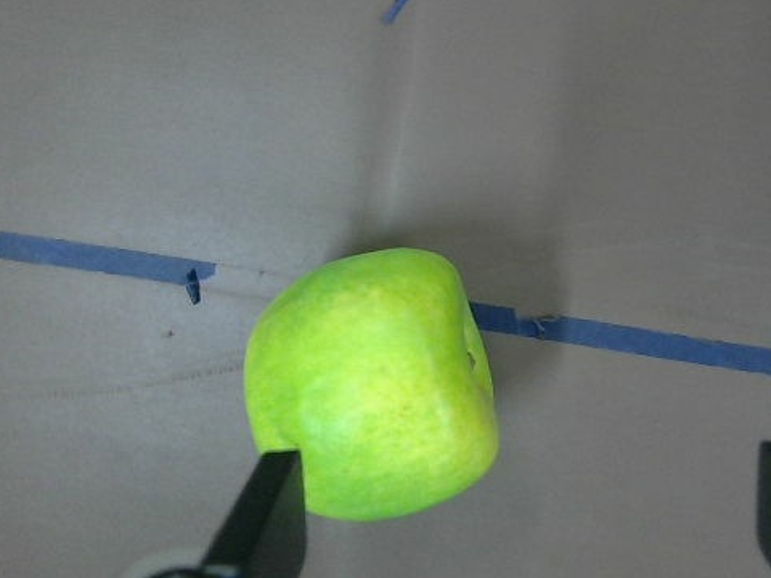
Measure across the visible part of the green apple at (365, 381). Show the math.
Real span ~ 7.6 cm
Opposite edges: (335, 260), (399, 514)
Apparent span = sqrt((399 - 335)**2 + (514 - 260)**2) = 262 px
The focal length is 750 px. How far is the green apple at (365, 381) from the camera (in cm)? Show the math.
Distance = focal length * real span / apparent span = 750 * 7.6 / 262 = 21.8 cm
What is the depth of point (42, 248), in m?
0.271
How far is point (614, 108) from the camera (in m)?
0.262
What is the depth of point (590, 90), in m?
0.262
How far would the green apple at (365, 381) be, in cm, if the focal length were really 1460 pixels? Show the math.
Distance = focal length * real span / apparent span = 1460 * 7.6 / 262 = 42.4 cm
